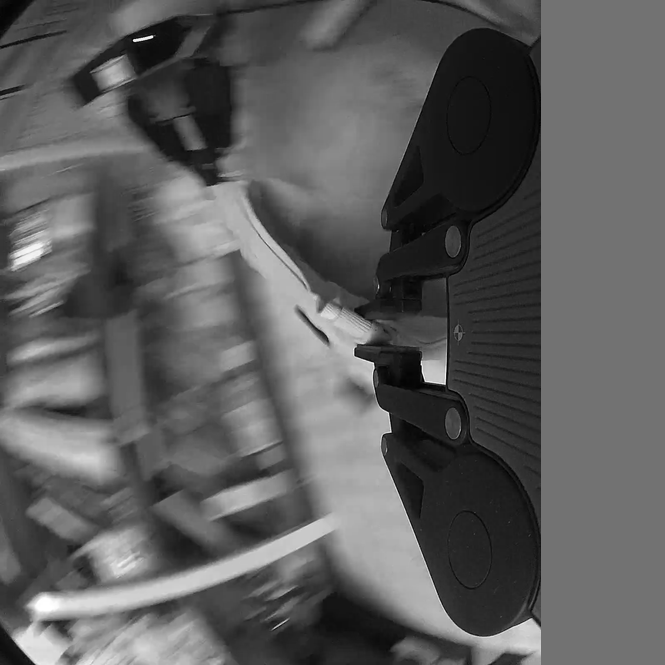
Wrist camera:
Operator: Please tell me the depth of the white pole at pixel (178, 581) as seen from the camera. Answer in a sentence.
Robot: It's 14.3 inches away.
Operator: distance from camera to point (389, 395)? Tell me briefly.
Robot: Approximately 3.6 inches.
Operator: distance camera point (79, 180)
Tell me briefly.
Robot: Roughly 21.2 inches.
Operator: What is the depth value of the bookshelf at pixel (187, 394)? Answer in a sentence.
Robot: It's roughly 22.4 inches from the lens.
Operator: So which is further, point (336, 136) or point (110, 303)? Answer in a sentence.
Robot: Point (110, 303) is further.
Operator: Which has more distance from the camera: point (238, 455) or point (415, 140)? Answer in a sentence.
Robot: Point (238, 455) sits farther back.
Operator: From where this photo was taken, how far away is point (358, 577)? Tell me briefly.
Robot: 18.9 inches.
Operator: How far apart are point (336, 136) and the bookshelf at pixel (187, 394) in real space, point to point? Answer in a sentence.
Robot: I get 20.0 inches.
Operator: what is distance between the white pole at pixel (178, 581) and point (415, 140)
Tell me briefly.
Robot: 23.2 inches or so.
